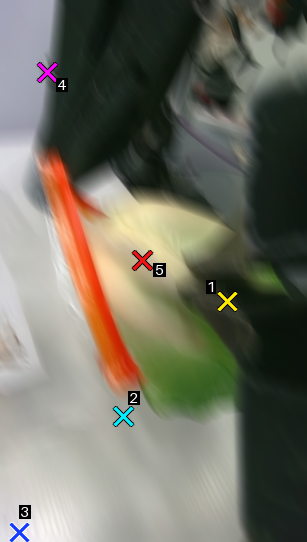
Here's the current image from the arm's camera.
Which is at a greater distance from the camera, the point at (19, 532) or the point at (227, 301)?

The point at (19, 532).

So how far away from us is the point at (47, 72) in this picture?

0.187m.

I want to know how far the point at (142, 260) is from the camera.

0.134m.

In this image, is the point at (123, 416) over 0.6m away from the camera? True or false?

False.

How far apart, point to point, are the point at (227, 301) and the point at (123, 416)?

0.257m.

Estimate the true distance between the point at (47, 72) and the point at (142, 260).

0.151m.

